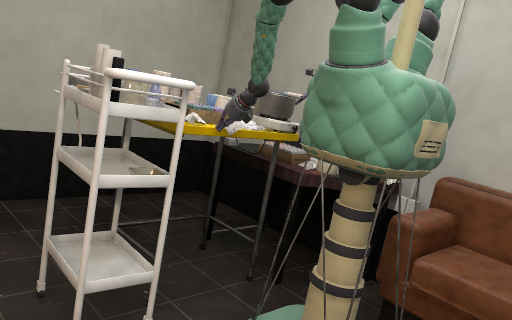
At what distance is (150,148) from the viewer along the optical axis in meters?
3.19

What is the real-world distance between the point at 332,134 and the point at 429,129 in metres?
0.24

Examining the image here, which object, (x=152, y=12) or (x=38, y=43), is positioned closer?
(x=38, y=43)

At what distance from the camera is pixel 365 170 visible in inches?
43.10

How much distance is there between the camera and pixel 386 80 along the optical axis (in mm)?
1045

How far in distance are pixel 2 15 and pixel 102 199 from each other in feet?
4.15

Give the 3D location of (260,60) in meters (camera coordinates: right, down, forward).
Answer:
(0.015, -0.327, 1.406)

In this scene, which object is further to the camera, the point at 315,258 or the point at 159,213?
the point at 159,213

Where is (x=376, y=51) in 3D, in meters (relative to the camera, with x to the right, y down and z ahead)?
(0.305, -0.274, 1.081)

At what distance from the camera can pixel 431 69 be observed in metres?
2.25

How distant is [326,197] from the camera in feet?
8.89

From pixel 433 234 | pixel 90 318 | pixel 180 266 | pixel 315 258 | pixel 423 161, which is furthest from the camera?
pixel 315 258

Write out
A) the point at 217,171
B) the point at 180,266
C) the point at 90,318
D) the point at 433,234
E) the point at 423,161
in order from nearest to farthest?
the point at 423,161
the point at 90,318
the point at 433,234
the point at 180,266
the point at 217,171

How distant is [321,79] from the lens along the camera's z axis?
115.4cm

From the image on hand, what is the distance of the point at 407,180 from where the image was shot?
7.679 ft

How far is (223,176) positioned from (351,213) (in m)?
2.24

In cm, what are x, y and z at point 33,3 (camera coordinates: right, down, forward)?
(-125.7, -88.4, 241.7)

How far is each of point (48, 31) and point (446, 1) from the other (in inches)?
87.40

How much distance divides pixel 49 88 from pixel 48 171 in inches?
20.65

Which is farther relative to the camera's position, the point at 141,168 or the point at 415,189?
the point at 415,189

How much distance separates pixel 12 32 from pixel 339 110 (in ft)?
6.89

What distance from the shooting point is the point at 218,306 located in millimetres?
1869

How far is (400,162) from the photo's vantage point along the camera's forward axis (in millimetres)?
1059
